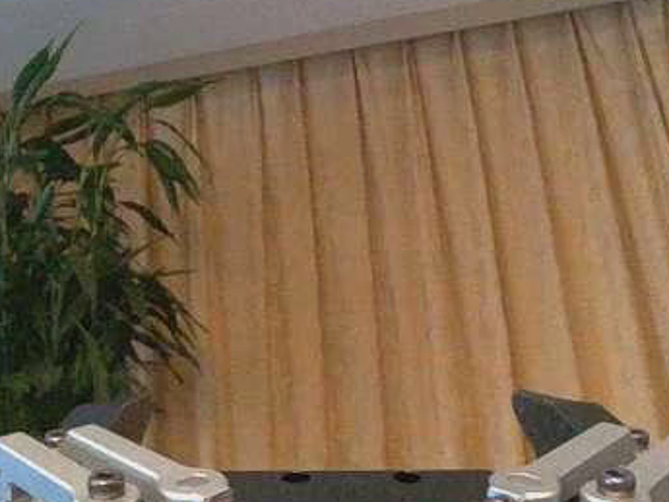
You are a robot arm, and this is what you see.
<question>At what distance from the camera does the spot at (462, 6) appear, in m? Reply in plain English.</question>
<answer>The camera sees the spot at (462, 6) at a depth of 2.23 m.</answer>
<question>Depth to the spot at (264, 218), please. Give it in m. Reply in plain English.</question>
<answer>The distance between the lens and the spot at (264, 218) is 2.41 m.</answer>
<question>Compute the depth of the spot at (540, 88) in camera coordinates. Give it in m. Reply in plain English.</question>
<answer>The distance between the lens and the spot at (540, 88) is 2.35 m.</answer>
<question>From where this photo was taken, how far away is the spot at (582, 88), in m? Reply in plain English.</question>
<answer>Judging by eye, the spot at (582, 88) is 2.33 m from the camera.</answer>
